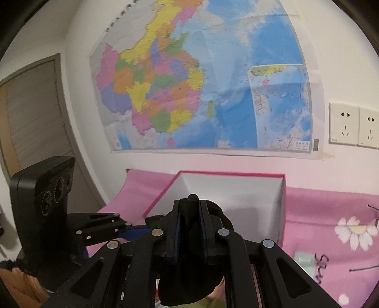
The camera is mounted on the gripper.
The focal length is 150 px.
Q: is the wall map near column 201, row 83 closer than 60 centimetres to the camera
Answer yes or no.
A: Yes
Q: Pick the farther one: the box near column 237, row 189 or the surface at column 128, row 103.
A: The surface at column 128, row 103
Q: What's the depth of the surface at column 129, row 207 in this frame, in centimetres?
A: 49.2 centimetres
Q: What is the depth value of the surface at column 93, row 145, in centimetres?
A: 94.2 centimetres
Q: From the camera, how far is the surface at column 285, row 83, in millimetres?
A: 211 millimetres
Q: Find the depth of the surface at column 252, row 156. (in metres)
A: 0.338 metres
